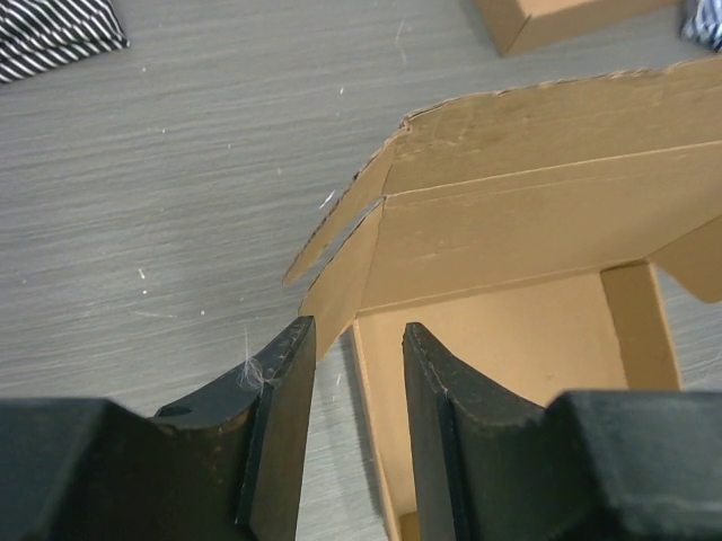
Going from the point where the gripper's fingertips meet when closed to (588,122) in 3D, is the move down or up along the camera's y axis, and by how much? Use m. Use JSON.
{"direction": "up", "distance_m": 0.069}

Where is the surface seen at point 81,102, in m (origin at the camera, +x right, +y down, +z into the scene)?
(-0.276, -0.168, 0.430)

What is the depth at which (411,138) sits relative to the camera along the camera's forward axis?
5.31 inches

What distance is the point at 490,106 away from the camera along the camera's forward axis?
12.9cm

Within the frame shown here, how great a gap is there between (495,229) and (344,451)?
0.826 feet

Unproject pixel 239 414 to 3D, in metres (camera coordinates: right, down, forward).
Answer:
(-0.019, 0.022, 0.069)

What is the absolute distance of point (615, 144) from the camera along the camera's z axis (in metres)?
0.172

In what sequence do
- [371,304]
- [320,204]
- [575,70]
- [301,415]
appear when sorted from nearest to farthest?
1. [301,415]
2. [371,304]
3. [320,204]
4. [575,70]

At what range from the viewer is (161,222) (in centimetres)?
41.5

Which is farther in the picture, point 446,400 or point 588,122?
point 588,122

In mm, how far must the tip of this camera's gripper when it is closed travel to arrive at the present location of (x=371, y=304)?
218

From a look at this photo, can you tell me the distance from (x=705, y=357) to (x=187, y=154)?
0.562m

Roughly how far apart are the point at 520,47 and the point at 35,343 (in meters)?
0.568

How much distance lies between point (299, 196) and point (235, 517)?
0.387 metres

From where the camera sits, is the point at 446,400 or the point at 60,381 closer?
the point at 446,400

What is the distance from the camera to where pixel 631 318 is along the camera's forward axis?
1.356 feet

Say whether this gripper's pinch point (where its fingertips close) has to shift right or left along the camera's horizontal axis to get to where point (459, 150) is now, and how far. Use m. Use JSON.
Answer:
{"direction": "right", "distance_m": 0.036}

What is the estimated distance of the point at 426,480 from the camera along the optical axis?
9.4 centimetres

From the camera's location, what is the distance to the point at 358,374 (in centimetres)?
39.2

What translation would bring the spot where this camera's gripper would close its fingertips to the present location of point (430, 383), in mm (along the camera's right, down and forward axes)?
(16, 6, -60)

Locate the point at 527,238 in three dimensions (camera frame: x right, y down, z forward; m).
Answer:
(0.103, -0.021, 0.274)

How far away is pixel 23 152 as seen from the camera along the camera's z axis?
1.358 feet

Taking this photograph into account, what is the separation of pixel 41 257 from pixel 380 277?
12.66 inches

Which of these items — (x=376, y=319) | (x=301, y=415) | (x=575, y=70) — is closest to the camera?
(x=301, y=415)

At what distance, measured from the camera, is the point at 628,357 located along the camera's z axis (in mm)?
424

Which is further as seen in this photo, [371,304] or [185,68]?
[185,68]

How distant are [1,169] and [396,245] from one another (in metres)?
0.404
